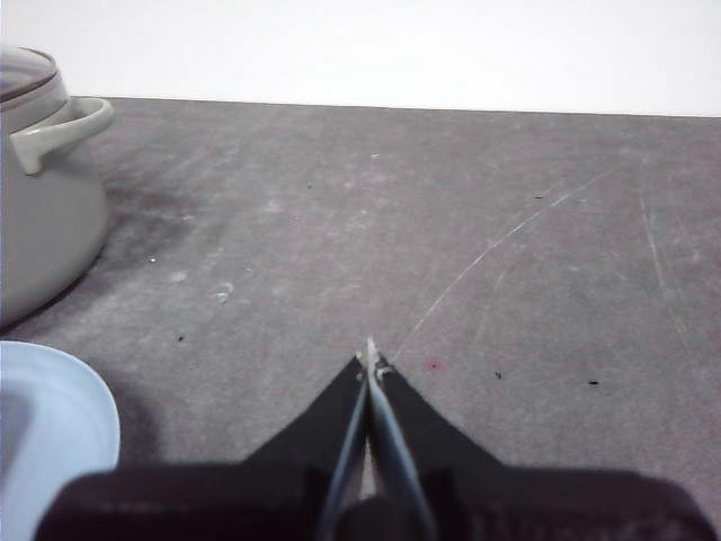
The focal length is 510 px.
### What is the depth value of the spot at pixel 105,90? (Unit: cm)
78 centimeters

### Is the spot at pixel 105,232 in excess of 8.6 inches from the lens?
Yes

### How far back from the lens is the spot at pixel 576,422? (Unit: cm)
26 centimeters

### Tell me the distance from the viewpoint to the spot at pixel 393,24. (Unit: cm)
68 centimeters

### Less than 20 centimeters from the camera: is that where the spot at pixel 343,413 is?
Yes

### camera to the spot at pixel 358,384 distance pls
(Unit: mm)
108 millimeters

